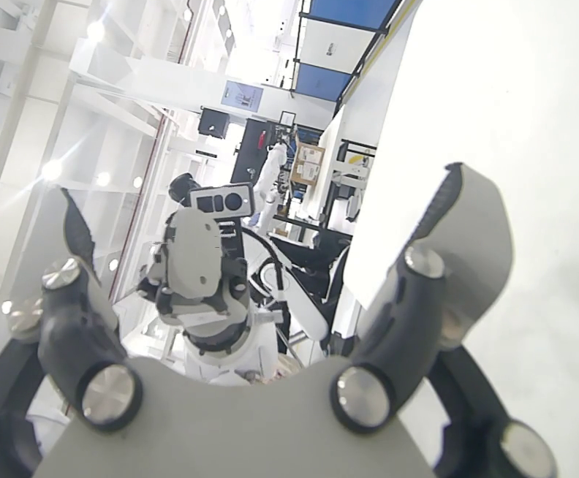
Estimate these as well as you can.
(1) Estimate the real-world distance between point column 564, row 80 and point column 445, row 25.
Solution: I get 12.2 in.
(2) How far away does point column 164, row 82 sit from the point where this was shot?
Solution: It's 217.9 in away.
(3) What distance separates point column 169, row 159 from point column 164, row 82?
Solution: 120.3 in or so.
(4) What's the range from the camera to point column 169, row 159?
Solution: Approximately 328.8 in.
(5) point column 394, row 138 further from lens than point column 99, row 186
(yes/no)
Solution: no
(6) How much larger is the depth of point column 445, row 25 than that of point column 545, row 7?
Solution: 7.9 in farther.
